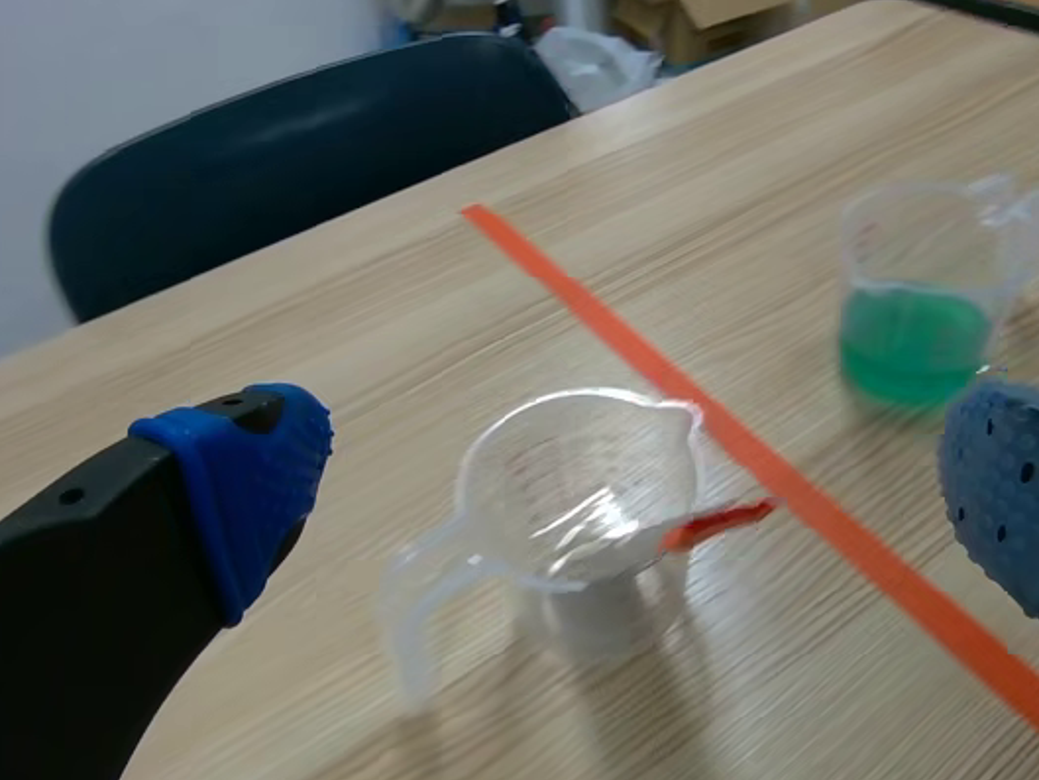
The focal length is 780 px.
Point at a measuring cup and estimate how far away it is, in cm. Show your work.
Location: (578, 468)
Edges: (514, 411), (578, 659)
Apparent span = sqrt((578 - 514)^2 + (659 - 411)^2) = 256 px
Real span: about 11.1 cm
Depth = focal length * real span / apparent span = 780 * 11.1 / 256 = 33.8 cm
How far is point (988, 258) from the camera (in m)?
0.398
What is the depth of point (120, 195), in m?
0.567
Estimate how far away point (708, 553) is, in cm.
35.9
